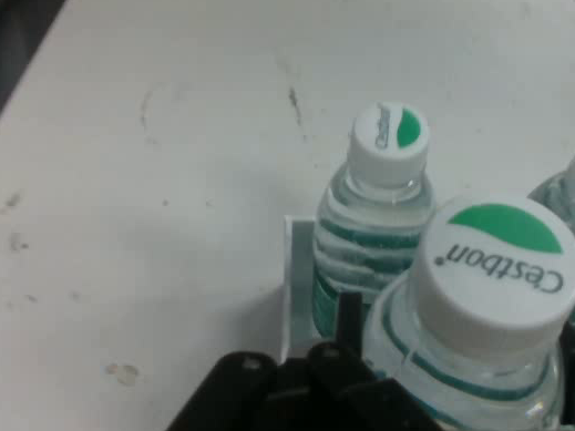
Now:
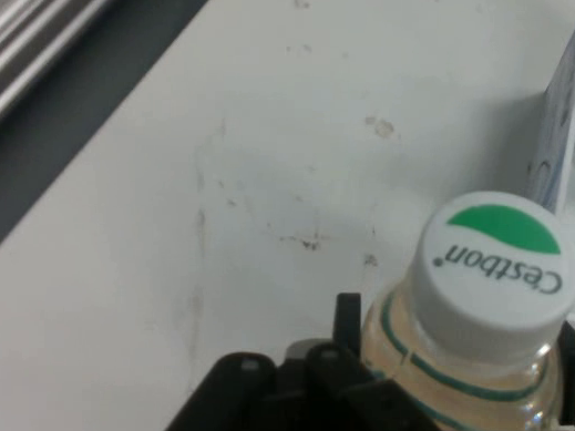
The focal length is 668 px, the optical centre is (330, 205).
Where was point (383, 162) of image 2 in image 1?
[128, 415]
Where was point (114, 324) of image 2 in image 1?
out of view
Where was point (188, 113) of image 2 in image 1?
out of view
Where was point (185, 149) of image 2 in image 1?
out of view
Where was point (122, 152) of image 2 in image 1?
out of view
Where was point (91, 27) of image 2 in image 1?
out of view
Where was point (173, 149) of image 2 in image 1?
out of view
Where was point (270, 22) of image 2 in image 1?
out of view
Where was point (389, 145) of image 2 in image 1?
[132, 393]
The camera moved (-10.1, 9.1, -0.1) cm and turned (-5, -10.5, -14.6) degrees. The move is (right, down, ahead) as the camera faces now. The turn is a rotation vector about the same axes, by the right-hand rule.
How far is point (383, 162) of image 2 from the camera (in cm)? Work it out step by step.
In image 1: (128, 415)
Lens distortion: small
Without the rotation = (128, 415) rotated by (5, 10.5, 14.6) degrees = (222, 307)
Disparity in x = 222 - 383 = -161 px
Pixels from centre = 222 - 330 = -108 px
Depth = (focal length * move right - pixels from centre * move ahead) / disparity = (668 * (-10.1) - (-108) * (-0.1)) / (-161) = (-6746.8 - 10.8) / (-161) = -6757.6 / (-161) = 42.0 cm
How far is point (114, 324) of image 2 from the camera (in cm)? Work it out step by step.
In image 1: out of view, so can't triangulate
Depth by eye ~ 35.9 cm
